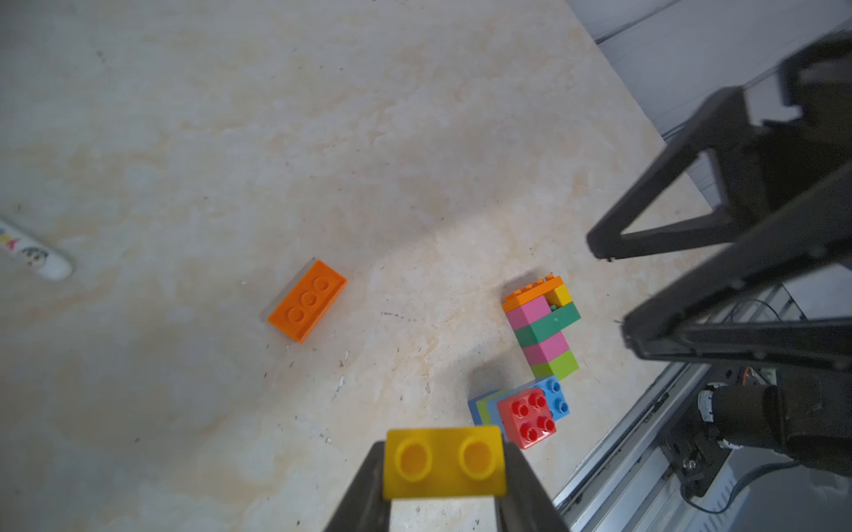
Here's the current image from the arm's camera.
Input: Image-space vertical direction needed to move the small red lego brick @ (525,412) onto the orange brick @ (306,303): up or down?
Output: up
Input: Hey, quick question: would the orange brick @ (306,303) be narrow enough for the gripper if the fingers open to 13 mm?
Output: no
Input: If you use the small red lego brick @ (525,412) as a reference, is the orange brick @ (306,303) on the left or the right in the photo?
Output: left
